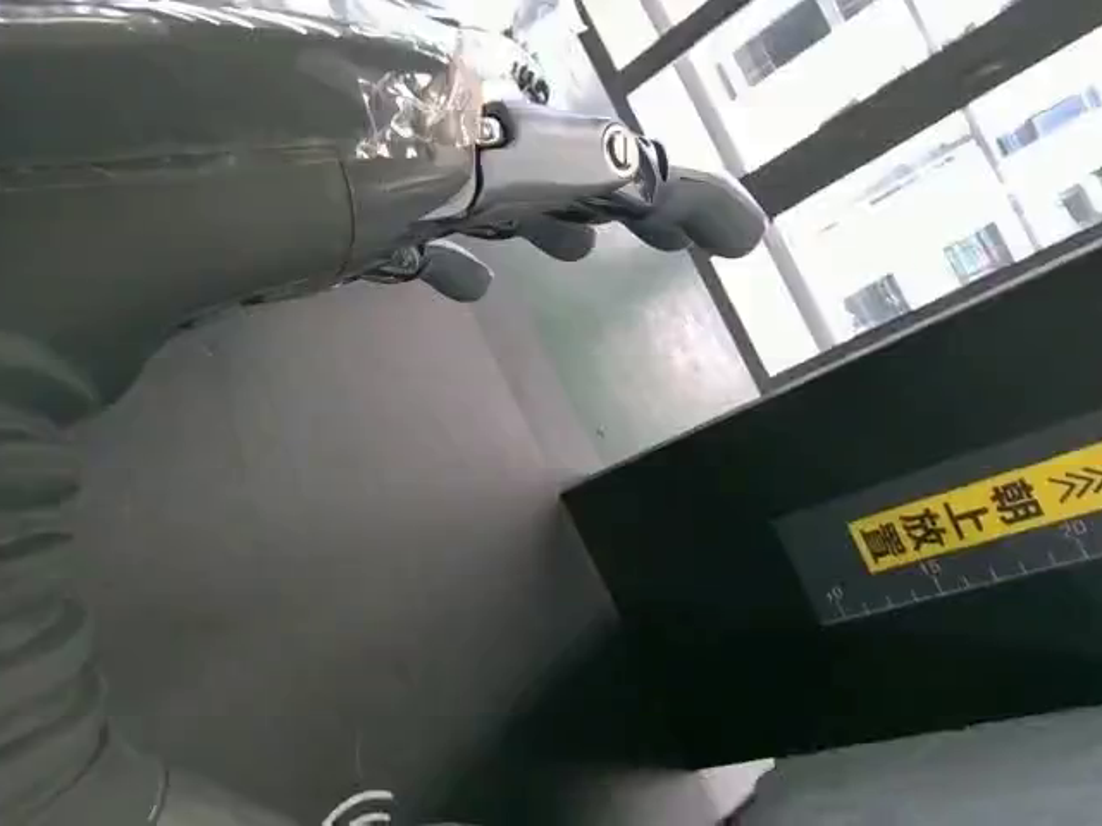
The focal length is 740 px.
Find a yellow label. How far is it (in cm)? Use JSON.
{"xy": [1078, 482], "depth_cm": 24.0}
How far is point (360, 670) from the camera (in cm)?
23.1
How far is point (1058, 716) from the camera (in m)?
0.25
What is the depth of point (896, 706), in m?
0.28
